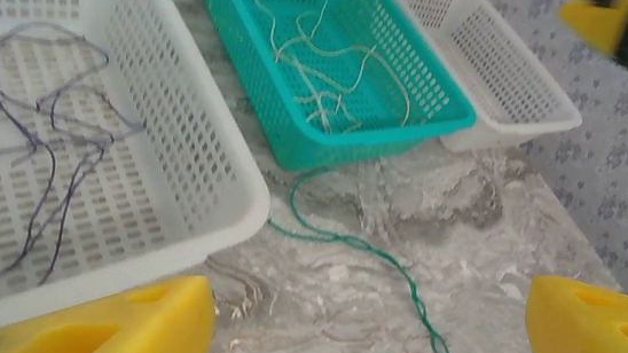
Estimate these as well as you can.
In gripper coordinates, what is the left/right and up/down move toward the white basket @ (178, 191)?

Move the gripper 162 millimetres to the left and 139 millimetres down.

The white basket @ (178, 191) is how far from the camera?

Looks like 383 millimetres.

